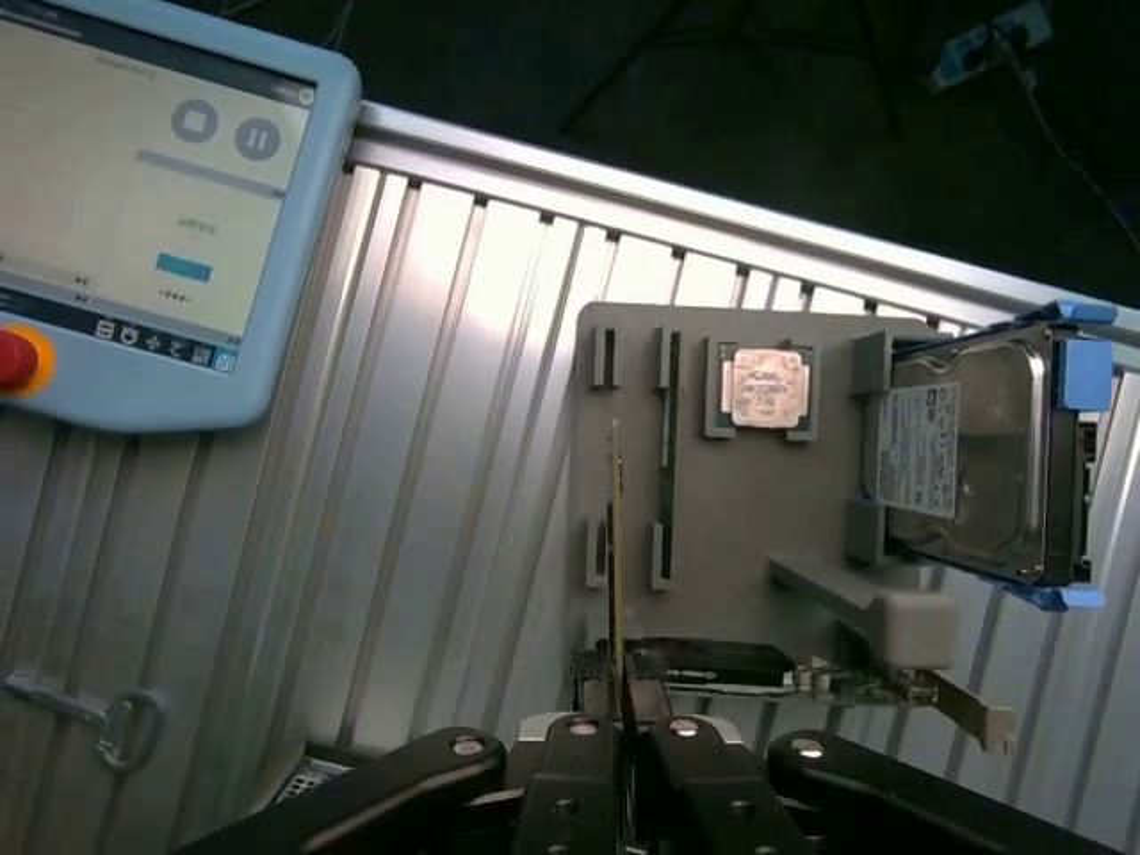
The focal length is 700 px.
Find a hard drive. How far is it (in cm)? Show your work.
Position in the image: (980, 440)
Edge pixels: (970, 568), (997, 331)
Size in pixels = √((997 - 970)² + (568 - 331)²) = 239 px
True size ≈ 10.2 cm
Depth = focal length · true size / size in pixels = 700 · 10.2 / 239 = 29.9 cm
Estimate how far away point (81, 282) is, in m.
0.367
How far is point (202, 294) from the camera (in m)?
0.370
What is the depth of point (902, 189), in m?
1.263
